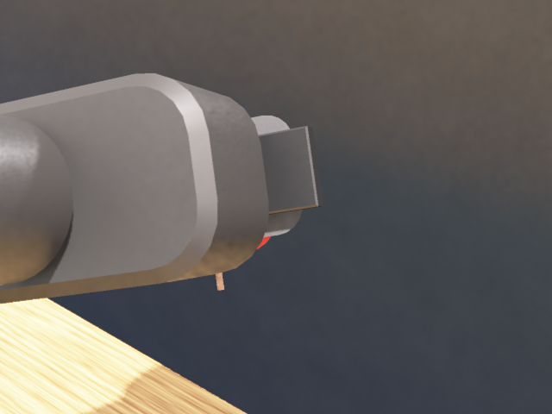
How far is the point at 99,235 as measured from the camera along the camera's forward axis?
0.205 m

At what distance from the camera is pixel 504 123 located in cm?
56.0

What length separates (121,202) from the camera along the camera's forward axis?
0.668ft

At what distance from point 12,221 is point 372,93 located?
46.1 cm

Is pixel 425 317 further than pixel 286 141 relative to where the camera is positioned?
Yes

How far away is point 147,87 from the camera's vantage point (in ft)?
0.660

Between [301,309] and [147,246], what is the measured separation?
0.571 metres

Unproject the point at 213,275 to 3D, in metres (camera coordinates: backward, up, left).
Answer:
(-0.826, -0.066, 0.060)

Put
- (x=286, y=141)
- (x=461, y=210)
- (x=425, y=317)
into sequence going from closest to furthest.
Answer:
(x=286, y=141), (x=461, y=210), (x=425, y=317)

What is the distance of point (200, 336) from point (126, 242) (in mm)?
692

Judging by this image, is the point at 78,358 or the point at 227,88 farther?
the point at 227,88

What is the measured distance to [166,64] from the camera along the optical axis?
74.7 centimetres

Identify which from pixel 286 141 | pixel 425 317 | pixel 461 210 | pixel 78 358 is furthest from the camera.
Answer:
pixel 425 317

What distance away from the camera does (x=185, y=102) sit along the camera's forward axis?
0.200 meters

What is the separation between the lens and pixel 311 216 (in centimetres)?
70.8

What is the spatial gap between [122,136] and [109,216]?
1.9 cm

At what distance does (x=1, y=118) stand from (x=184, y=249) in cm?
5.2

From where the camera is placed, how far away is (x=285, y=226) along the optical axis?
240 millimetres

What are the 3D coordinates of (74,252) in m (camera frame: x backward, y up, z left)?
(-0.208, -0.011, 0.049)

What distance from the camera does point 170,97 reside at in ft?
0.654

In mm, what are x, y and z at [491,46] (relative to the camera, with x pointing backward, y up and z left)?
(-544, 102, -136)

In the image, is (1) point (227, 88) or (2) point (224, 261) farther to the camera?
(1) point (227, 88)
